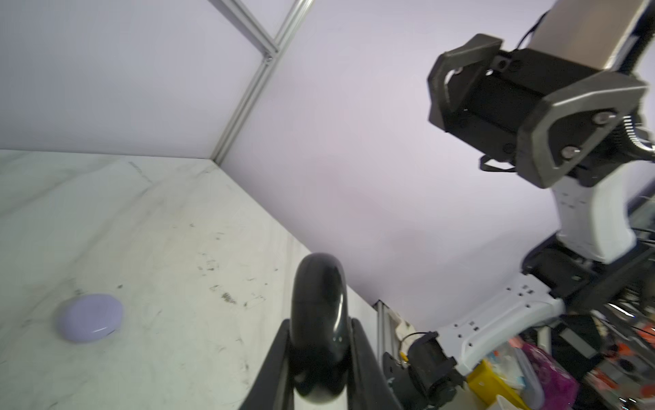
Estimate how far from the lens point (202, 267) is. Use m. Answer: 0.409
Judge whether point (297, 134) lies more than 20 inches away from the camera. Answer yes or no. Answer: yes
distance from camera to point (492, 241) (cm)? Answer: 66.2
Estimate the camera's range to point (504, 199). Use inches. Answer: 25.2
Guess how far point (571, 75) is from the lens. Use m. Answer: 0.150
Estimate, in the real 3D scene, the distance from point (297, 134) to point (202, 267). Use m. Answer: 0.488
